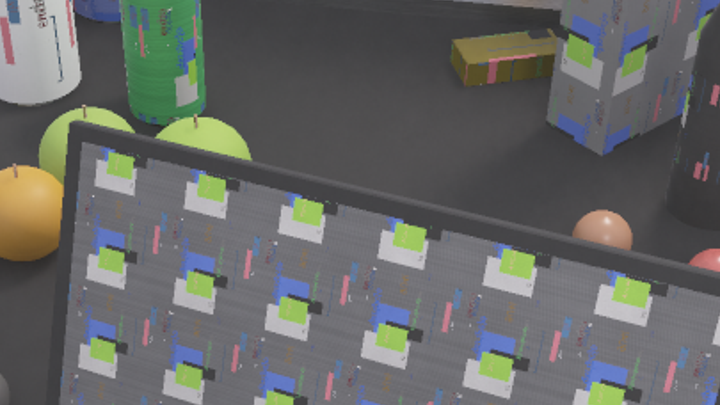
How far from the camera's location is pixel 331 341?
0.647m

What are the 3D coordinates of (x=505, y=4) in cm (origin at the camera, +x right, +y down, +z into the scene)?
(12.9, -17.6, 118.8)

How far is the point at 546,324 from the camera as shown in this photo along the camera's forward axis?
60.9 cm

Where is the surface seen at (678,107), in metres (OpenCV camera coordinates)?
(0.252, -0.075, 1.071)

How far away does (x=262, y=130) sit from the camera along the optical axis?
1048mm

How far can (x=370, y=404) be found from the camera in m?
0.647

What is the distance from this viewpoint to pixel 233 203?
647mm

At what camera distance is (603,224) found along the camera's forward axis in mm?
894

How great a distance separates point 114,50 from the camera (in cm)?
114.7

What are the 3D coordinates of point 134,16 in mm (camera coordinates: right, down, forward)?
(-171, -141, 989)

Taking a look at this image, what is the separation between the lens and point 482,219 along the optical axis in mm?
609

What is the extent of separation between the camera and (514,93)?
1.101 metres
